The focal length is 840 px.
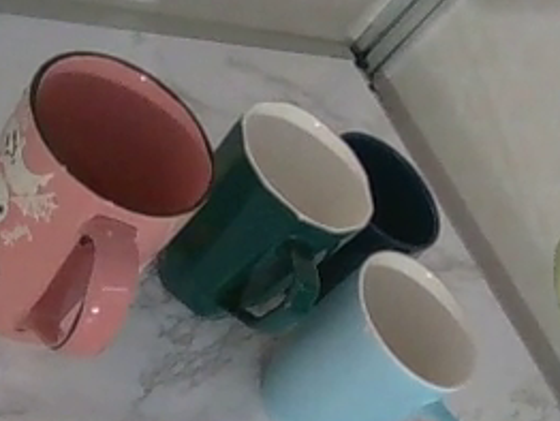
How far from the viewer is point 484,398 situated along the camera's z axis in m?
0.61

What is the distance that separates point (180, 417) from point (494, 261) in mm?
435

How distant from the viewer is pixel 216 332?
487mm

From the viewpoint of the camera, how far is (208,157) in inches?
15.08

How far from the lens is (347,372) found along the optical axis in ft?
1.38

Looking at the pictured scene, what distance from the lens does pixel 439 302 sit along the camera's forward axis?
1.528 ft

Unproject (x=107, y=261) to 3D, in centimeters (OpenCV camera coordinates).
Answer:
(-6.6, 2.0, 32.0)

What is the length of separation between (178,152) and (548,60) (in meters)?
0.47

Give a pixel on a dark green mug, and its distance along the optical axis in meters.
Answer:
(281, 216), 0.412 meters

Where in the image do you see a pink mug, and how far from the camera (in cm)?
(78,195), 32.8 cm

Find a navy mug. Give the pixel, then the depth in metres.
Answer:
(405,191), 0.557 metres

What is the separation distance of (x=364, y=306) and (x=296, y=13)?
0.42 meters

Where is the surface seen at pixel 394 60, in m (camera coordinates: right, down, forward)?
(0.115, -0.148, 0.864)

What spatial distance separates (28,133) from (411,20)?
1.859 feet

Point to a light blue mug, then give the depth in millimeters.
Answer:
(377, 355), 407 millimeters

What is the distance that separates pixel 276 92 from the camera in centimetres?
68.6

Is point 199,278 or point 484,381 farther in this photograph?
point 484,381

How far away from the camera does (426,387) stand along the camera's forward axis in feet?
1.33

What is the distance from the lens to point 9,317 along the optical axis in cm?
38.3

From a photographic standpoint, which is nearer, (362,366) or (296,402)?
(362,366)

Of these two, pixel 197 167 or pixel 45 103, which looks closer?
pixel 45 103
